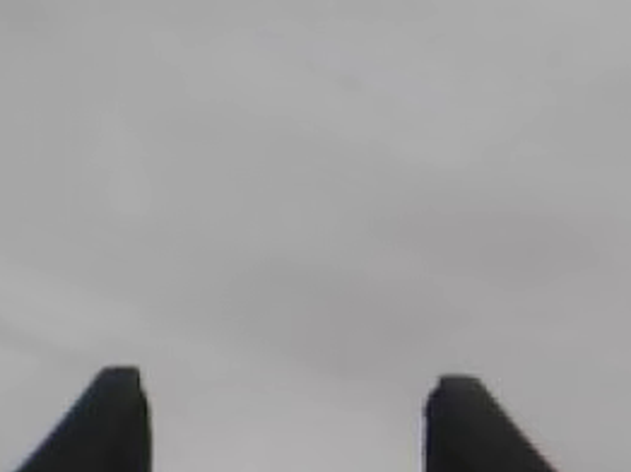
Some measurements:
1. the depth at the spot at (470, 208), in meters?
0.302 m
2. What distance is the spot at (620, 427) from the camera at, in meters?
0.282 m
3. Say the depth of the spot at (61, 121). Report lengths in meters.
0.311 m
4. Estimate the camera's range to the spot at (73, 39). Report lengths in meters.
0.320 m
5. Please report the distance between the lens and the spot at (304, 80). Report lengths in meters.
0.316 m
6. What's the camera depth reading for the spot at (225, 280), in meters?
0.295 m
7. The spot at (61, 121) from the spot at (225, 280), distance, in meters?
0.061 m
